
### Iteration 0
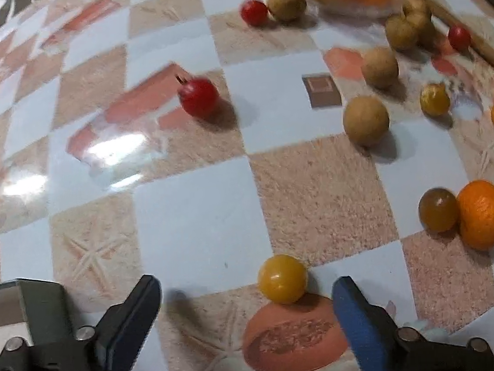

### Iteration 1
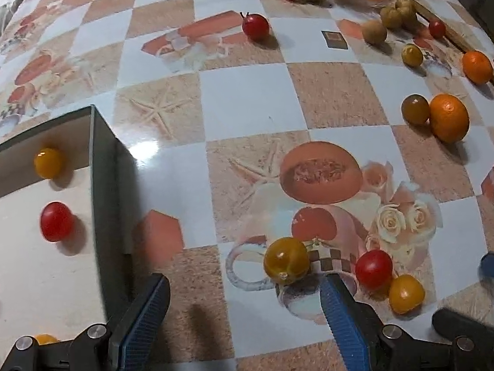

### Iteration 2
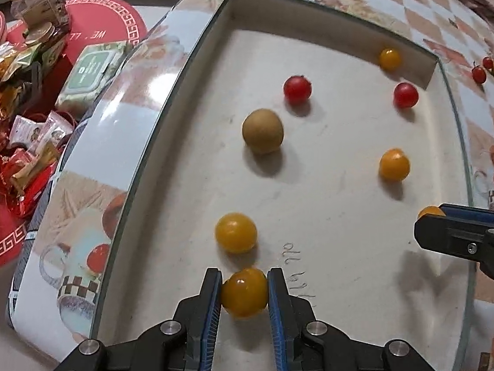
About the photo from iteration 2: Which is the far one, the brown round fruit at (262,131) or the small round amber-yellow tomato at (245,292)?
The brown round fruit.

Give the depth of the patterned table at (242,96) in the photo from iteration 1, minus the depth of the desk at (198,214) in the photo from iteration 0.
0.041m.

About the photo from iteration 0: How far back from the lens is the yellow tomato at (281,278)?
0.107m.

